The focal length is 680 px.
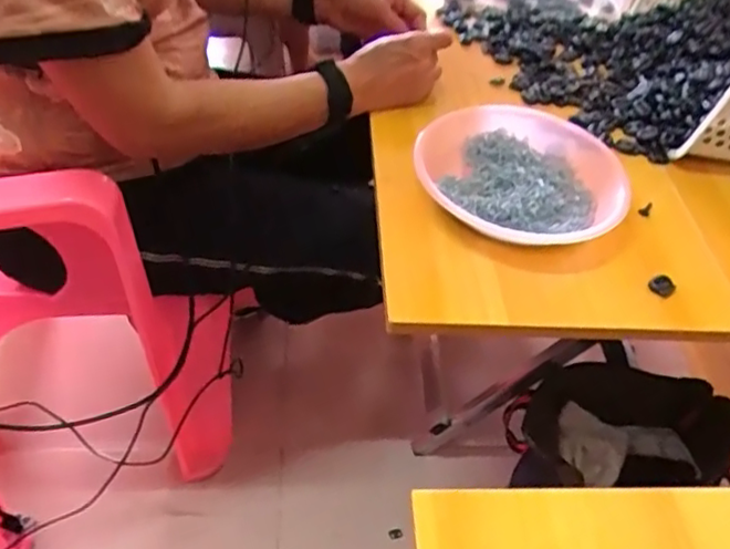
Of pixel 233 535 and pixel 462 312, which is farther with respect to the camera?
pixel 233 535

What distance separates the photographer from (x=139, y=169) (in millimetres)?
635

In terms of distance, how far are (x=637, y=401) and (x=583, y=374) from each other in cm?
8.1

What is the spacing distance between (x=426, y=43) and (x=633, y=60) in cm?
27.7

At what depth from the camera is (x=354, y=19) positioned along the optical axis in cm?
77.4

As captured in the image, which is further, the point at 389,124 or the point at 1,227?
the point at 389,124

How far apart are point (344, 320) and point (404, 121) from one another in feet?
1.846

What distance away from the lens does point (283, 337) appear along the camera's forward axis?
122.6cm

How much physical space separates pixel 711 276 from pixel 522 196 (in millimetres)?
175

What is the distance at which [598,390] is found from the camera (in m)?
0.843

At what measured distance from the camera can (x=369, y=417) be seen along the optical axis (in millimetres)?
1230

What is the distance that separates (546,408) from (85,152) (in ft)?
1.982

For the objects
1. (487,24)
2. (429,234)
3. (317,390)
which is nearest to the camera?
(429,234)

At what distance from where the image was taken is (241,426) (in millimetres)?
1246

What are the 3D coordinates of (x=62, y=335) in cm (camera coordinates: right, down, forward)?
(-43.9, 8.9, 98.3)

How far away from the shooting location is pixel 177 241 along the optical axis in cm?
77.7

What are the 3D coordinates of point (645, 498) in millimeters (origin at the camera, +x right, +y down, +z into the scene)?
(177, 141, 427)

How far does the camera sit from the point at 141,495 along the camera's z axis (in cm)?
90.4

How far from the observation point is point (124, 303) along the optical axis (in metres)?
0.719

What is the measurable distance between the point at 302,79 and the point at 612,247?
0.323m

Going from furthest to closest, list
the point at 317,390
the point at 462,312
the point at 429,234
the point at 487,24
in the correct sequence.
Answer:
the point at 317,390 → the point at 487,24 → the point at 429,234 → the point at 462,312

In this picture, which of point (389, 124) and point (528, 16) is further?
point (528, 16)

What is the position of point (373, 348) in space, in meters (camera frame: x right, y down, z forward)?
(0.015, 0.131, 1.209)
